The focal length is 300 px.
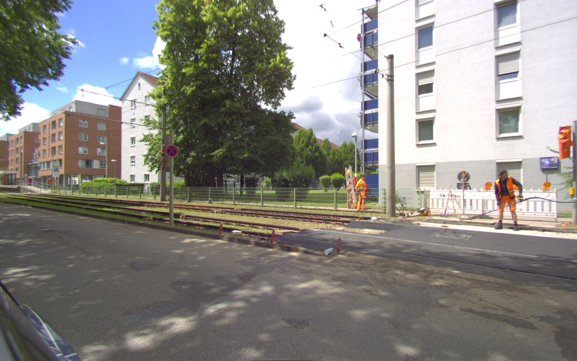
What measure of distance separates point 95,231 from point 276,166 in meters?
18.7

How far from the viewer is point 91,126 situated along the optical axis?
65060 mm

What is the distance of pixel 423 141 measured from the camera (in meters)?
18.0

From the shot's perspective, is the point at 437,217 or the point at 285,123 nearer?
the point at 437,217

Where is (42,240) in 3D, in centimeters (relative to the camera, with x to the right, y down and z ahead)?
(-612, 150, 759)

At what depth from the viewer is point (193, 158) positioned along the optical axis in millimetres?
23270

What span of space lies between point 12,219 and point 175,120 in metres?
15.2

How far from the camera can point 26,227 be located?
9717 millimetres

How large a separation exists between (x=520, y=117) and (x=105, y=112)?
74.9 metres

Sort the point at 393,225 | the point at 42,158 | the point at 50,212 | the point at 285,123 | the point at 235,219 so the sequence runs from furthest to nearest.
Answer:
the point at 42,158
the point at 285,123
the point at 50,212
the point at 235,219
the point at 393,225

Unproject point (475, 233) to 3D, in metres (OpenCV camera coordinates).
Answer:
(5.12, 1.41, 8.02)

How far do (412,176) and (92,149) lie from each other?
225ft

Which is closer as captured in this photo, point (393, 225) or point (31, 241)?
point (31, 241)

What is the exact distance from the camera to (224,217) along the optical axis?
13.7 metres

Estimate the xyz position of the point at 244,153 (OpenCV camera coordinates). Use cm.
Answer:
(-288, -186, 2184)

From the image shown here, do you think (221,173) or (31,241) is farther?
(221,173)

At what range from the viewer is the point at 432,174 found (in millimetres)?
17722

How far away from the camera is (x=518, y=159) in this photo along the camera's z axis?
15103 millimetres

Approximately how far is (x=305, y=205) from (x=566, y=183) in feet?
39.4

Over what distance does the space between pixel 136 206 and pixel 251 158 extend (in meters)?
9.31

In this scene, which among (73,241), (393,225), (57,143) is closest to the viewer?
(73,241)

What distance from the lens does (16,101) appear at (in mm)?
30094

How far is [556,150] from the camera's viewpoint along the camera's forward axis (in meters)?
14.2
